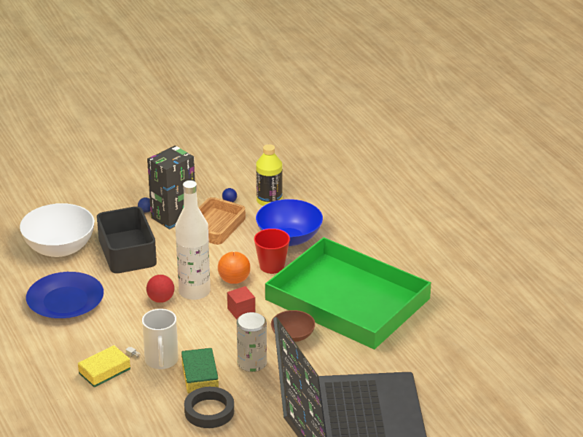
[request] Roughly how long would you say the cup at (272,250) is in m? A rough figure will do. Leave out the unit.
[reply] 0.1
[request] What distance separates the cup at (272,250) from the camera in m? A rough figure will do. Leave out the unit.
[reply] 3.5
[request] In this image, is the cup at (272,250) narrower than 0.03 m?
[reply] no
